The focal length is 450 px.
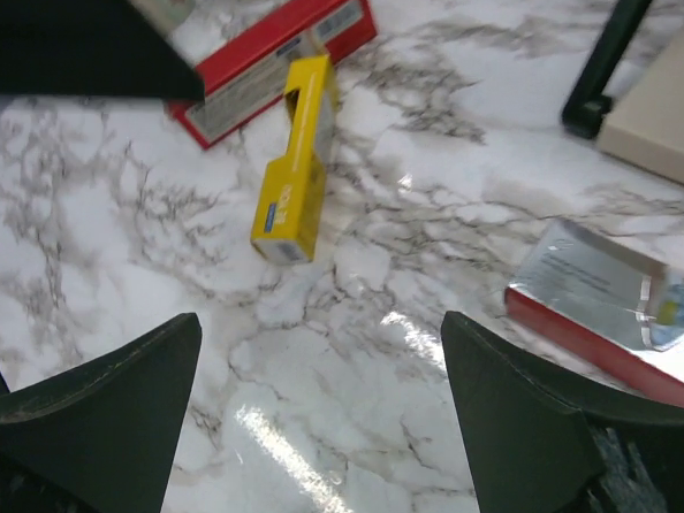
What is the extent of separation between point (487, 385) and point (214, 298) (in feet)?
0.86

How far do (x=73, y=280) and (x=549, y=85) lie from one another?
1.360 ft

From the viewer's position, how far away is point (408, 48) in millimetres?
377

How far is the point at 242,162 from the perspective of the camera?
1.261 feet

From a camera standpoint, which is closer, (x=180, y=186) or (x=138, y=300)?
(x=138, y=300)

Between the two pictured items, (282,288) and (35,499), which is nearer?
(35,499)

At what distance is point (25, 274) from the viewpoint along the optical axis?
0.42m

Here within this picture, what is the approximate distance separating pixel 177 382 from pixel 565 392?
0.328ft

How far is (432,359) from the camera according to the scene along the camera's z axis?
0.26m

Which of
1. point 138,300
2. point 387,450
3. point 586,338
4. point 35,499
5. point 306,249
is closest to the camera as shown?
point 35,499

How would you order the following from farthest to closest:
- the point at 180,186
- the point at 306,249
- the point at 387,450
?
the point at 180,186 → the point at 306,249 → the point at 387,450

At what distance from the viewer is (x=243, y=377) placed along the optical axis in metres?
0.30

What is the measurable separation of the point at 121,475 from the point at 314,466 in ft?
0.60

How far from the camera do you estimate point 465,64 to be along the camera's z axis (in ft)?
1.15

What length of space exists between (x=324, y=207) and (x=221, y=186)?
3.98 inches

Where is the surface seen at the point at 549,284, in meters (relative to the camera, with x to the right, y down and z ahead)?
(0.101, 0.014, 0.219)

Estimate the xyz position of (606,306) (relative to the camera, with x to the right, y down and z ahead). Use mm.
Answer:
(121, 23, 207)

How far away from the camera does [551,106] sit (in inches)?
12.19

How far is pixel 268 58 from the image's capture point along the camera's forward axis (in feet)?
1.21

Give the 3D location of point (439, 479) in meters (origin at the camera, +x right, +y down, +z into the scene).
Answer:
(0.051, 0.118, 0.236)

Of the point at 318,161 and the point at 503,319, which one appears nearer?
the point at 503,319

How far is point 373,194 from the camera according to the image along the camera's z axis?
32.6 centimetres

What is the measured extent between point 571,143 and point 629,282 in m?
0.12
